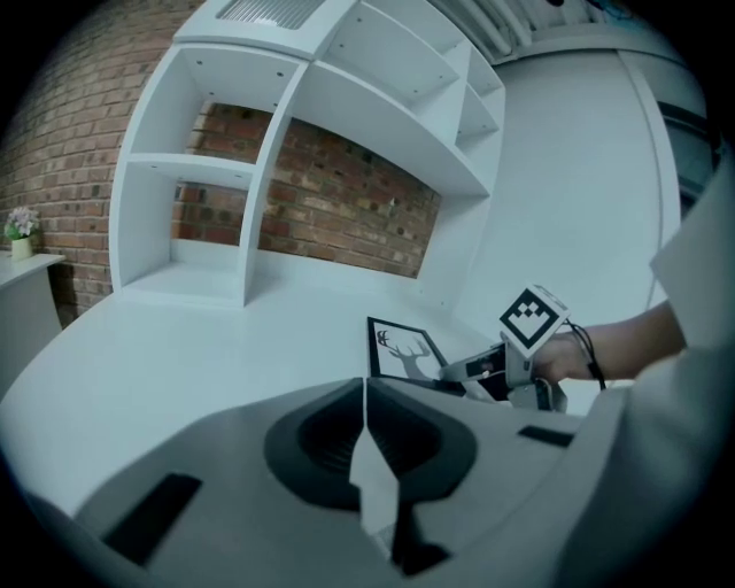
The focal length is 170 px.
What is the distance between the camera and the spot at (218, 210)? Report lengths in centimetres. Leave out the unit. 42.2
Between the spot at (215, 241) and the spot at (242, 403), which is further from where the shot was taken? spot at (215, 241)
the spot at (287, 152) further than 30 centimetres from cam Yes
